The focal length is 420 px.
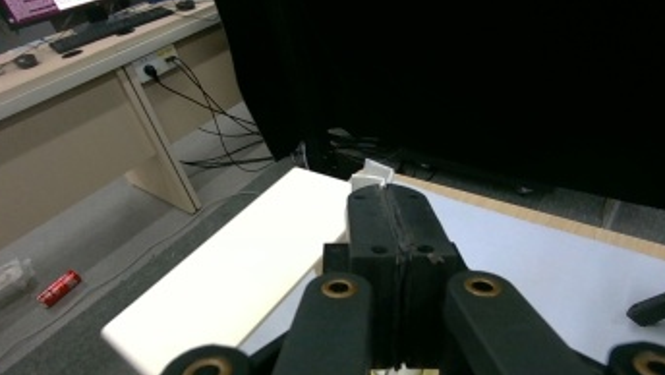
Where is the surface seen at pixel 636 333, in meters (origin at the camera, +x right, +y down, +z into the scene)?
(0.291, 0.139, 0.384)

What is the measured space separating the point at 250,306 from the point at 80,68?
1.419 meters

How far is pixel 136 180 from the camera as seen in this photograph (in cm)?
203.6

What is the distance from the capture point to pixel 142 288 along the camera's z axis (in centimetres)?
152.9

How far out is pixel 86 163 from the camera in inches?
57.15

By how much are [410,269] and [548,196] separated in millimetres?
1706

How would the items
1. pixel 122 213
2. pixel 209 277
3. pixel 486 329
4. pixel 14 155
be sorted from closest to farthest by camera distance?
pixel 486 329, pixel 209 277, pixel 14 155, pixel 122 213

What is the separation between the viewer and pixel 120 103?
147.4 cm

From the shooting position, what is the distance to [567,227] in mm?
512

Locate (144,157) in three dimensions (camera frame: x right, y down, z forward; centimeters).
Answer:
(-70.6, -11.2, 160.6)

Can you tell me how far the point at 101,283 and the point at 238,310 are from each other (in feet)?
5.488

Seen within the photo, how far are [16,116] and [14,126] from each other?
2.9 centimetres

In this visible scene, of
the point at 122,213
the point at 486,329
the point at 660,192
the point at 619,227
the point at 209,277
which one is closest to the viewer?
the point at 486,329

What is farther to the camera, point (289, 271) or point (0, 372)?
point (0, 372)

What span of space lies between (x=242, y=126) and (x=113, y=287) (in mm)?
1085

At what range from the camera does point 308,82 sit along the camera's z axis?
4.984ft

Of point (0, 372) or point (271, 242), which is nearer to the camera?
point (271, 242)

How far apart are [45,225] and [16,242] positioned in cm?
12.9

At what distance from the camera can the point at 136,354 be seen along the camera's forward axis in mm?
175

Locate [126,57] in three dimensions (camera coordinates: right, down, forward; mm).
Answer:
(-676, -430, 1407)

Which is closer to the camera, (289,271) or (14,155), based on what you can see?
(289,271)

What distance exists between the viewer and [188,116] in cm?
168.8

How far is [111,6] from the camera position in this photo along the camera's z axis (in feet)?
5.749
